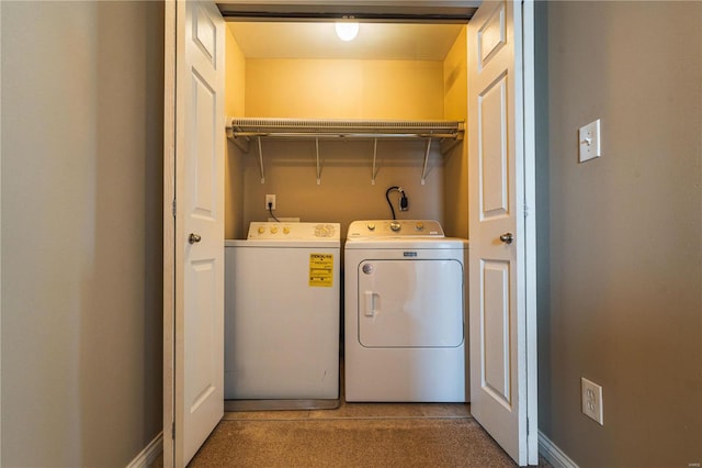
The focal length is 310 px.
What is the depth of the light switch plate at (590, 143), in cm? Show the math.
Opposite edges: (599, 118), (580, 162)
True span ≈ 15.6 cm
Span in pixels = √((599 − 580)² + (162 − 118)²) = 48 px
Distance from the camera = focal length × true span / span in pixels = 310 × 15.6 / 48 = 100.8 cm
